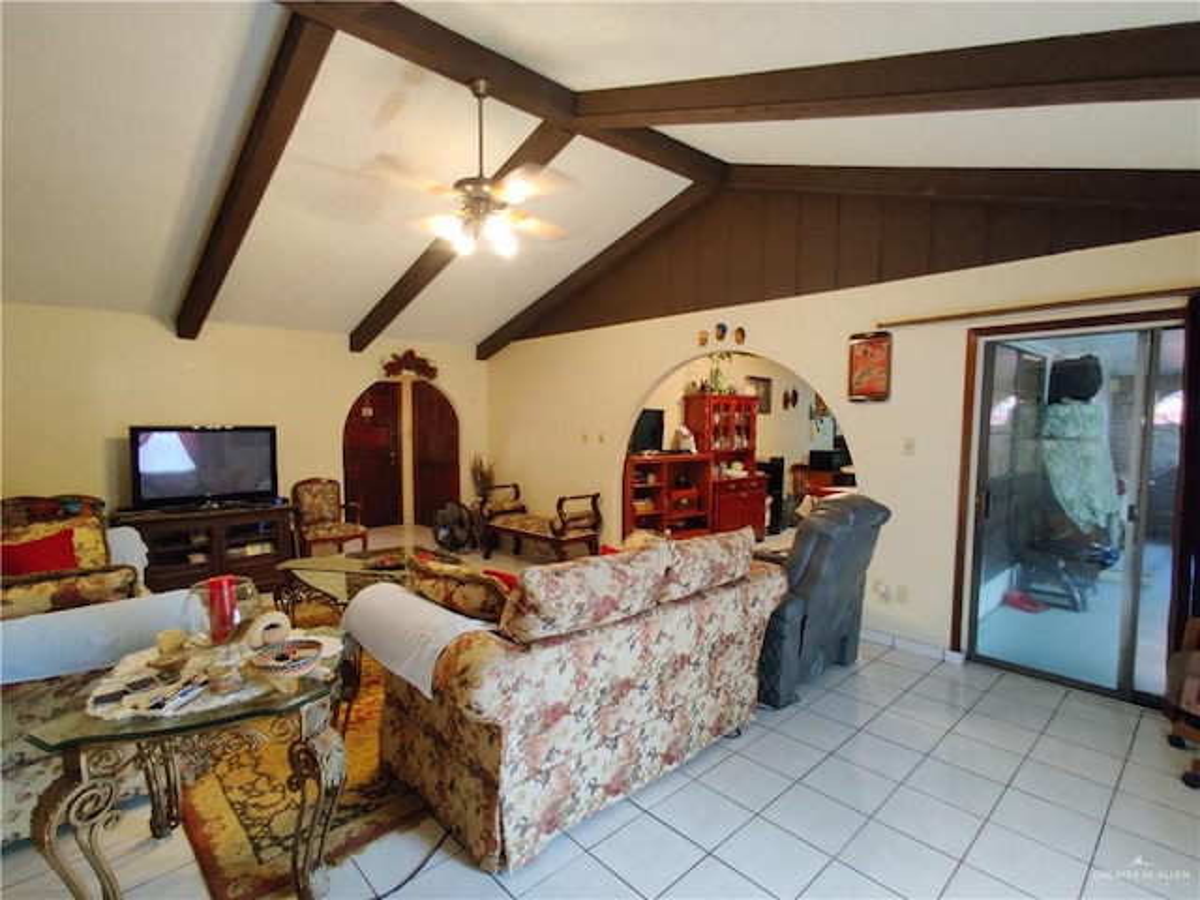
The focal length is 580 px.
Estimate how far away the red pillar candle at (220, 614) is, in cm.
192.5
